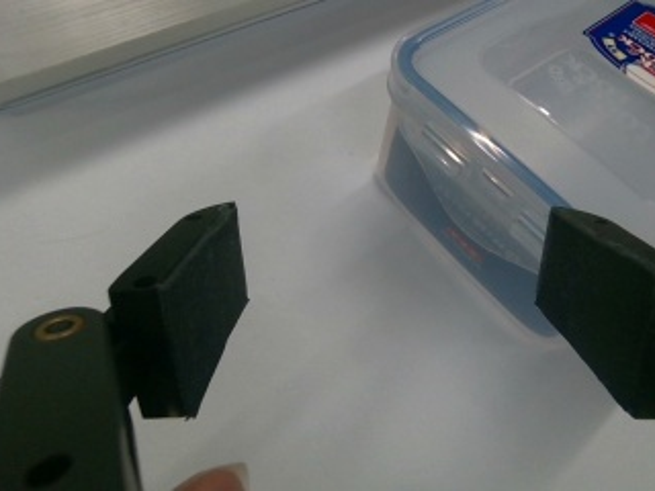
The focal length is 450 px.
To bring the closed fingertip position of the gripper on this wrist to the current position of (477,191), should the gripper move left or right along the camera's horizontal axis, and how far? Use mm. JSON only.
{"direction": "right", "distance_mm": 34}

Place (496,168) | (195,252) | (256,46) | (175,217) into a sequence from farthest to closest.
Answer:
(256,46), (175,217), (496,168), (195,252)

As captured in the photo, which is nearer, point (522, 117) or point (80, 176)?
point (522, 117)

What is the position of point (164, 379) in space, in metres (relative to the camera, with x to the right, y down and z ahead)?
(-0.028, 0.023, 0.078)

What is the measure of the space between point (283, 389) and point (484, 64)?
5.21 inches

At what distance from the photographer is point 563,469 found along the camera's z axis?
0.153 m

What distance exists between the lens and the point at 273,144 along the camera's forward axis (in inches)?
8.40

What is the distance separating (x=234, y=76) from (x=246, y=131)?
38 millimetres

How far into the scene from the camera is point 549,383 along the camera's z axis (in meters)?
0.168

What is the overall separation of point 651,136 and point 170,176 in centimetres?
18.5

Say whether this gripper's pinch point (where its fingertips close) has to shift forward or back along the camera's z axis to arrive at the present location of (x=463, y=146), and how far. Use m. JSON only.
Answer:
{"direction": "forward", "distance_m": 0.028}

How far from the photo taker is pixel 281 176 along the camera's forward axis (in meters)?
0.205

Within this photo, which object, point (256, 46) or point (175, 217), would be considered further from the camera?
point (256, 46)

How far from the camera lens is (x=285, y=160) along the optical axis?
0.686 feet

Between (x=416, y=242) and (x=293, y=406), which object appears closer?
(x=293, y=406)

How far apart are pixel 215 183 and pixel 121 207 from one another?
0.039m

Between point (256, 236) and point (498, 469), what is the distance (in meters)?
0.127

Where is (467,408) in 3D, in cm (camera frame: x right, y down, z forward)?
(5.2, 6.0, 16.1)

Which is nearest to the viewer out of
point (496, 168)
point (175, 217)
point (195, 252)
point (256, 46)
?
point (195, 252)

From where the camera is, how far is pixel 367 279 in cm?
18.3

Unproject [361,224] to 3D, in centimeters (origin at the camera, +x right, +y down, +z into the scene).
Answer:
(1.5, -1.0, 19.6)

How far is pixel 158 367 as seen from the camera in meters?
0.077

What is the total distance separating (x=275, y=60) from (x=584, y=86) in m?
0.158

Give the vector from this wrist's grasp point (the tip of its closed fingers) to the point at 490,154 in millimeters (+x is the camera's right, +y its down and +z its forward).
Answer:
(35, -23, 22)

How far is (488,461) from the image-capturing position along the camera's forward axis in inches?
5.99

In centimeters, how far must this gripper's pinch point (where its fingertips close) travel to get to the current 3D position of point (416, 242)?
9.2

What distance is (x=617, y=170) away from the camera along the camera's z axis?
130 mm
